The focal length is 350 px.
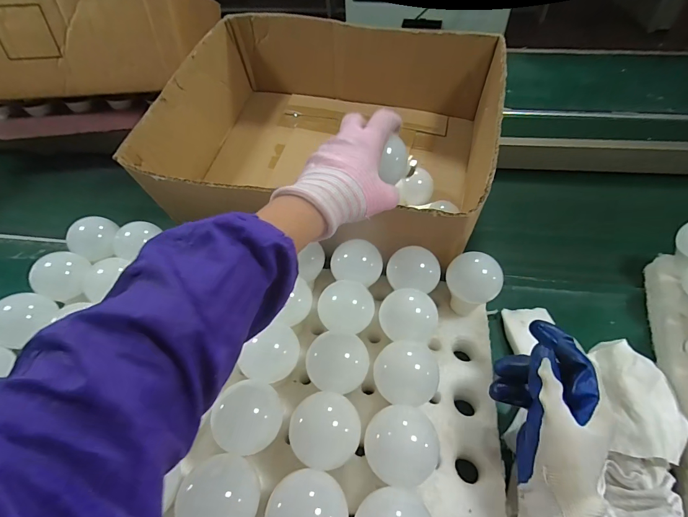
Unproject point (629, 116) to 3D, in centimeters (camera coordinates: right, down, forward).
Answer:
(62.2, -30.8, 75.7)

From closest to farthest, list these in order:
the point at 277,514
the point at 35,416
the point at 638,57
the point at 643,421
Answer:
the point at 35,416
the point at 277,514
the point at 643,421
the point at 638,57

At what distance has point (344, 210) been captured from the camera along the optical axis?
28.7 cm

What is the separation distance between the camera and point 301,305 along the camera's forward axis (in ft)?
1.270

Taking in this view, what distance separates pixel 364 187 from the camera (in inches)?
11.66

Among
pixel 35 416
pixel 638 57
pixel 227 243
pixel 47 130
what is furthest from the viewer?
pixel 638 57

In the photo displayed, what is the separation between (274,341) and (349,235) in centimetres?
16.6

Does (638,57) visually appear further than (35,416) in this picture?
Yes

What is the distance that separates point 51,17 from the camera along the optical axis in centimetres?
54.7

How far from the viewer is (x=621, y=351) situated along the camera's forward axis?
35.5cm

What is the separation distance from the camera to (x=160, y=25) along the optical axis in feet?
1.863

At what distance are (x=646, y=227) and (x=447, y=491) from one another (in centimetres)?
57.1

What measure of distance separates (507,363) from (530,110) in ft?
2.378

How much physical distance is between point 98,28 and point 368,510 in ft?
2.400

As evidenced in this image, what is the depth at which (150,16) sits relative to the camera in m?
0.557

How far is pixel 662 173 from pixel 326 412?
2.492 feet

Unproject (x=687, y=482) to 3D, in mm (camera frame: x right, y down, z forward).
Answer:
(319, 208, 315)

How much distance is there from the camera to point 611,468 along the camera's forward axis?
0.318 m

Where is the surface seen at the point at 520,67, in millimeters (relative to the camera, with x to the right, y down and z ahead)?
(475, -512, 944)

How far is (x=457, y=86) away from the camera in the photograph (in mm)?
603

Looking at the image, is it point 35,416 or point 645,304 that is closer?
point 35,416

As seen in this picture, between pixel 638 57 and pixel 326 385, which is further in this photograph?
pixel 638 57

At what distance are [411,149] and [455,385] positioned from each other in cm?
41.1
